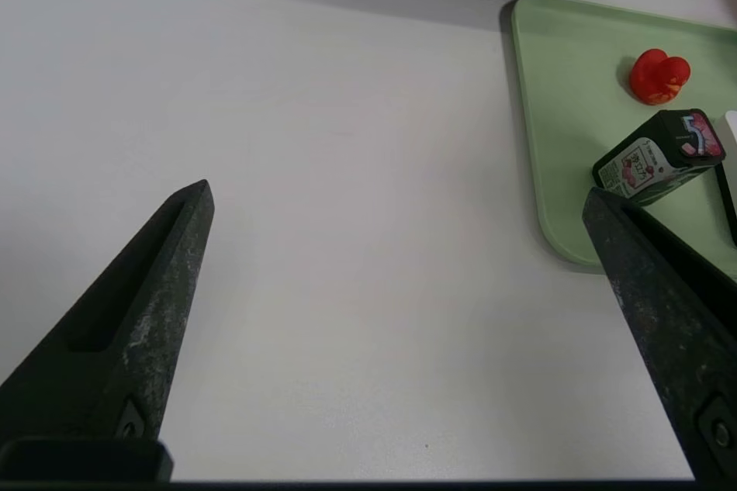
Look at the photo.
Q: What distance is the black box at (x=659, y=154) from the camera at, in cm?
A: It's about 33.6 cm away.
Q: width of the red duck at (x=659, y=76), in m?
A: 0.044 m or so.
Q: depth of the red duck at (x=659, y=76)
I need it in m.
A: Looks like 0.425 m.
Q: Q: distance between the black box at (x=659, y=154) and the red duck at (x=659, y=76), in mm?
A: Looks like 130 mm.
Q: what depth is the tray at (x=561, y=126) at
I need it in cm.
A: Approximately 41.8 cm.
